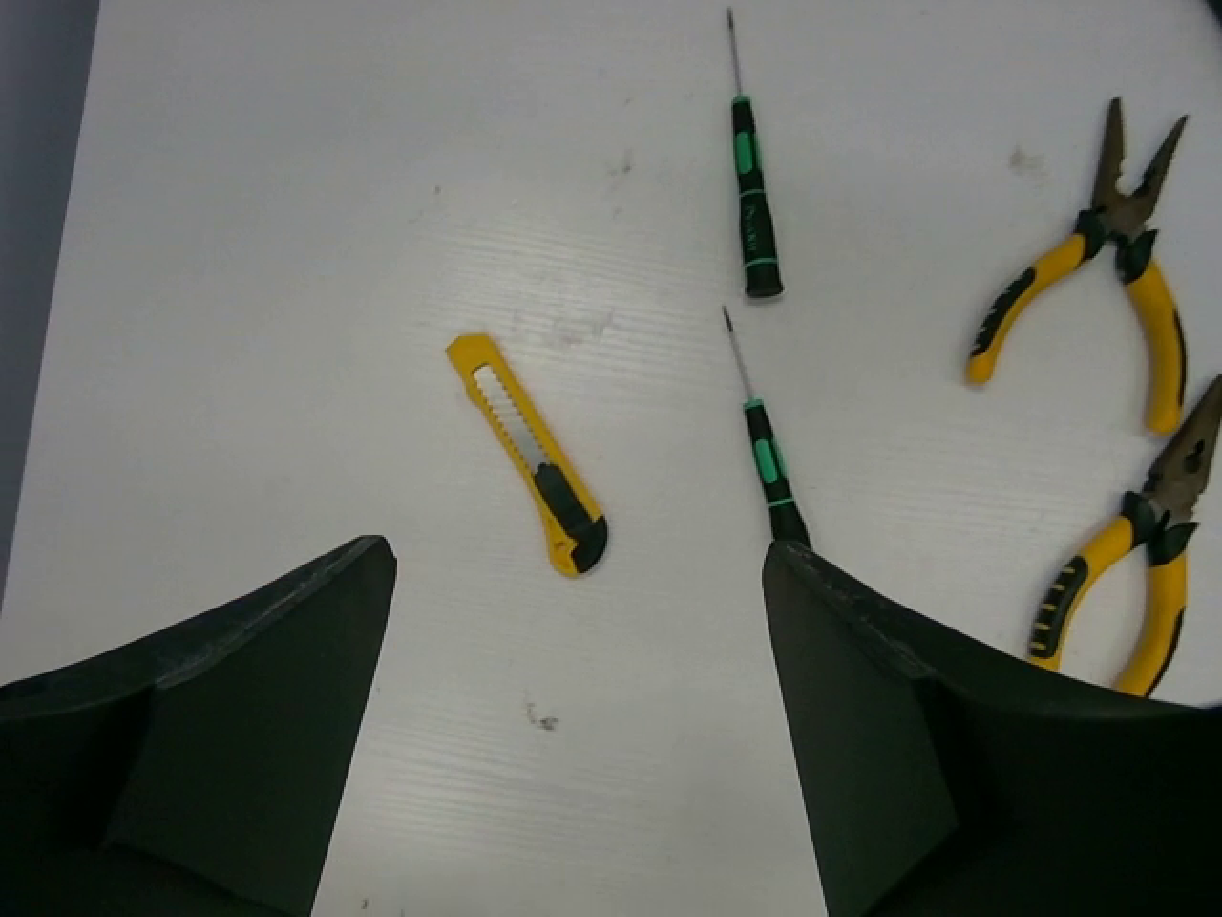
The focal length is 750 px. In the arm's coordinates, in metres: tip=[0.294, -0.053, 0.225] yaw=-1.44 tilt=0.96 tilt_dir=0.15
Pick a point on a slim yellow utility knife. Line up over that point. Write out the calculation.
Slim yellow utility knife: pixel (575, 524)
Spot straight below the gripper: (602, 541)
Error right in the image ≈ -0.013 m
Error up in the image ≈ 0.008 m
Image right, in the arm's axes = (cos(yaw), sin(yaw)) = (cos(-1.44), sin(-1.44)) = (0.130, -0.991)
Image up, in the arm's axes = (-sin(yaw), cos(yaw)) = (0.991, 0.130)
Move = error right × image right + error up × image up = -0.013 × (0.130, -0.991) + 0.008 × (0.991, 0.130) = (0.006, 0.014) m
Goal = tip + move = (0.294, -0.053) + (0.006, 0.014) = (0.300, -0.039) m
Length of the move = √(0.006² + 0.014²) = 0.015 m
Lined up before the move (within 0.02 m)? 0.015 < 0.02, so yes
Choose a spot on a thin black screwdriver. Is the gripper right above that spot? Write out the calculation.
Thin black screwdriver: pixel (770, 467)
Spot straight below the gripper: (602, 541)
Error right in the image ≈ 0.077 m
Error up in the image ≈ 0.034 m
Image right, in the arm's axes = (cos(yaw), sin(yaw)) = (cos(-1.44), sin(-1.44)) = (0.130, -0.991)
Image up, in the arm's axes = (-sin(yaw), cos(yaw)) = (0.991, 0.130)
Move = error right × image right + error up × image up = 0.077 × (0.130, -0.991) + 0.034 × (0.991, 0.130) = (0.044, -0.072) m
Goal = tip + move = (0.294, -0.053) + (0.044, -0.072) = (0.338, -0.125) m
Length of the move = √(0.044² + (-0.072)²) = 0.084 m
Lined up (within 0.02 m)? 0.084 ≥ 0.02, so no
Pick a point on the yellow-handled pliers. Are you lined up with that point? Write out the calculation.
Yellow-handled pliers: pixel (1117, 214)
Spot straight below the gripper: (602, 541)
Error right in the image ≈ 0.240 m
Error up in the image ≈ 0.152 m
Image right, in the arm's axes = (cos(yaw), sin(yaw)) = (cos(-1.44), sin(-1.44)) = (0.130, -0.991)
Image up, in the arm's axes = (-sin(yaw), cos(yaw)) = (0.991, 0.130)
Move = error right × image right + error up × image up = 0.240 × (0.130, -0.991) + 0.152 × (0.991, 0.130) = (0.182, -0.218) m
Goal = tip + move = (0.294, -0.053) + (0.182, -0.218) = (0.476, -0.271) m
Length of the move = √(0.182² + (-0.218)²) = 0.284 m
Lined up (within 0.02 m)? 0.284 ≥ 0.02, so no
